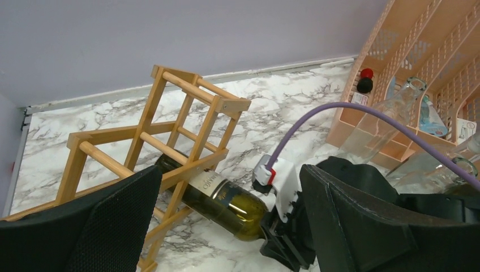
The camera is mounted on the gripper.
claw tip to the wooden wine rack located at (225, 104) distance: 212 millimetres.
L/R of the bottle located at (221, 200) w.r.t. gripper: Left.
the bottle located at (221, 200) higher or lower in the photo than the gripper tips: Lower.
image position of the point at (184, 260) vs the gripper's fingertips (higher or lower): Lower.
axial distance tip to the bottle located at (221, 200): 87 millimetres.
